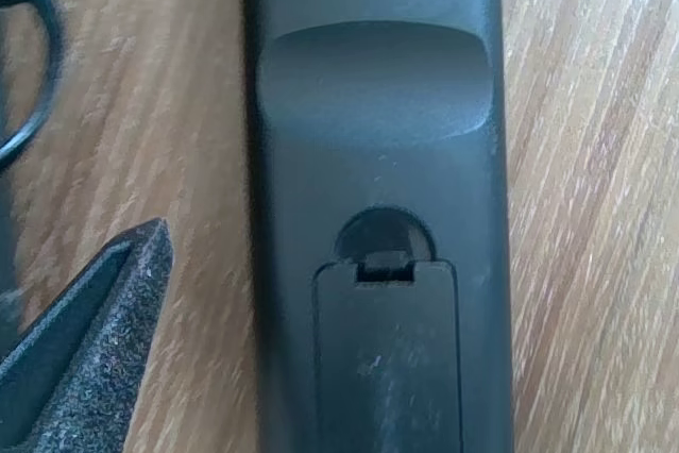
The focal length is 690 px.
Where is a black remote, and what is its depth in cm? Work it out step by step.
Location: (374, 147)
Opposite edges: (252, 264), (507, 257)
Apparent span = sqrt((507 - 252)^2 + (264 - 257)^2) = 255 px
Actual span ≈ 4.4 cm
Depth = focal length * actual span / apparent span = 690 * 4.4 / 255 = 11.9 cm
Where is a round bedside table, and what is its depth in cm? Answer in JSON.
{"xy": [628, 91], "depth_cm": 14.7}
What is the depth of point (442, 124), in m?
0.115
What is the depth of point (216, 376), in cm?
14.6
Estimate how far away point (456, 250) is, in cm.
11.6
